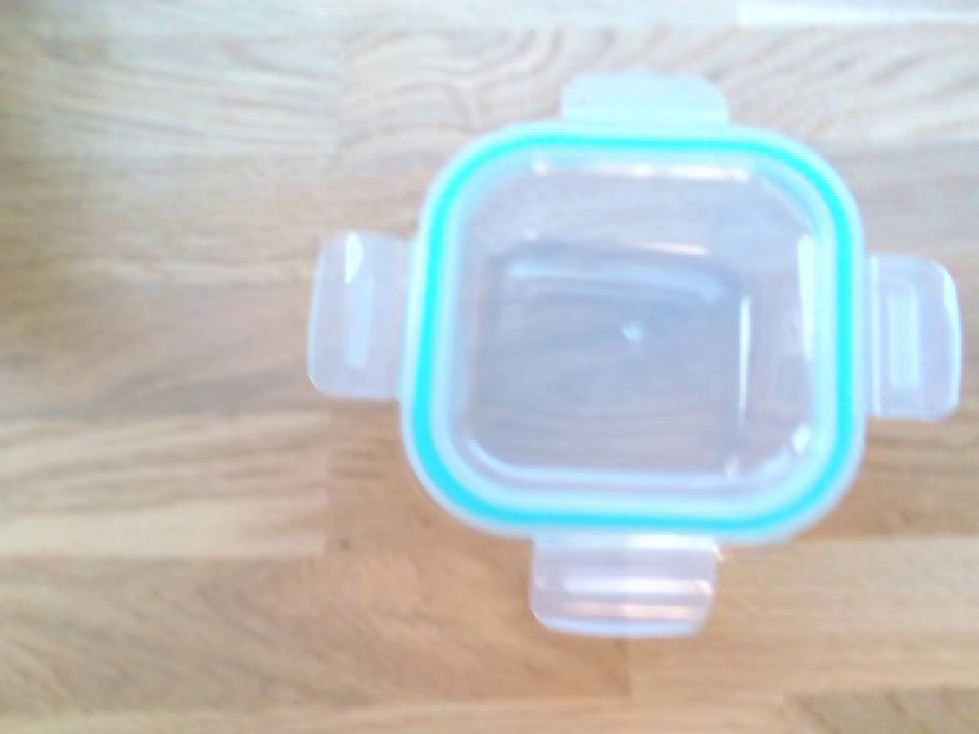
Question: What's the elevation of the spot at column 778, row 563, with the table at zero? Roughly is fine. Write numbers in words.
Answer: zero centimetres

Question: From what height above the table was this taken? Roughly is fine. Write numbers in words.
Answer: thirty-one centimetres

